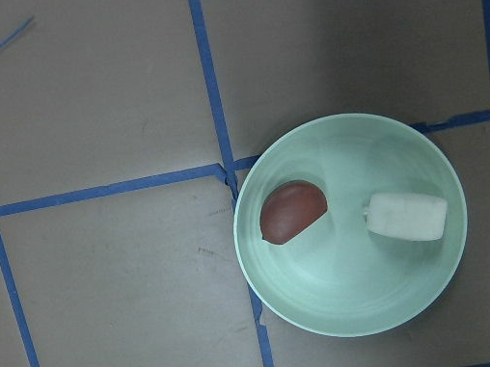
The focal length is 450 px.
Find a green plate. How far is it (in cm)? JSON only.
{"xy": [340, 280], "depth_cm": 42.2}
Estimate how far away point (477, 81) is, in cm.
38.3
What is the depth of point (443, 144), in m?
0.40
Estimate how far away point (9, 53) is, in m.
0.41
